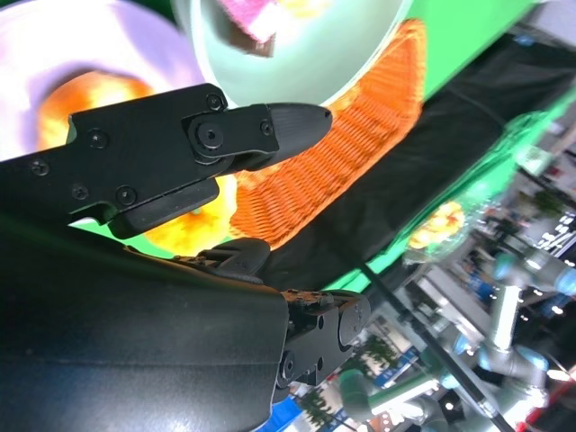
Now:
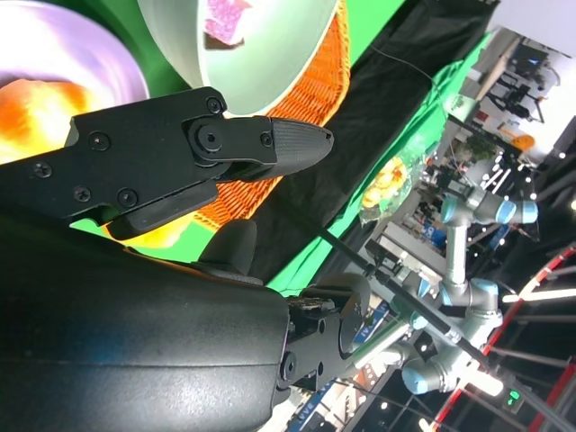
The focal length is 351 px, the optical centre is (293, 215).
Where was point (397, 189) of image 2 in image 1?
[450, 235]
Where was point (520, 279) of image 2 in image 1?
[572, 356]
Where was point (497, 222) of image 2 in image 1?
[556, 291]
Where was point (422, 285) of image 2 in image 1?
[460, 342]
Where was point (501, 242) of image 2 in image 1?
[558, 312]
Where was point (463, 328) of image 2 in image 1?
[499, 399]
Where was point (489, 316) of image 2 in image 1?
[531, 392]
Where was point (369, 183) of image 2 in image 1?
[420, 223]
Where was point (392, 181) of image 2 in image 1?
[446, 226]
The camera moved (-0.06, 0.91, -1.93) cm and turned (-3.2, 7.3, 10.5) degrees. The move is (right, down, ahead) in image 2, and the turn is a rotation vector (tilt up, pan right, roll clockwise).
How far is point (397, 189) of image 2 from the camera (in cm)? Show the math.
Same point in image 1: (450, 235)
Lens distortion: small
Without the rotation = (450, 235) rotated by (3.2, -7.3, -10.5) degrees = (398, 191)
Disparity in y = 191 − 189 = 2 px, too small to triangulate
Depth by eye ≈ 102.7 cm
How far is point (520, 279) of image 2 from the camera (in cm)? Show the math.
Same point in image 1: (572, 356)
Lens distortion: small
Without the rotation = (572, 356) rotated by (3.2, -7.3, -10.5) degrees = (518, 279)
Disparity in x = 518 − 520 = -2 px, too small to triangulate
Depth by eye ≈ 476.3 cm
